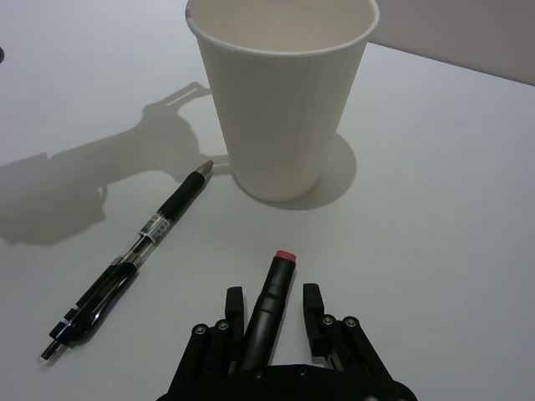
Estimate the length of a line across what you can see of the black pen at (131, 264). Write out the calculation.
True size: about 14.4 cm
Endpoints: (48, 360), (211, 173)
Size in the image = sqrt((211 - 48)^2 + (360 - 173)^2) = 248 px
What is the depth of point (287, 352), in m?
0.17
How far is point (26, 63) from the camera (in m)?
0.33
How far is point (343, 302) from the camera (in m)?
0.18
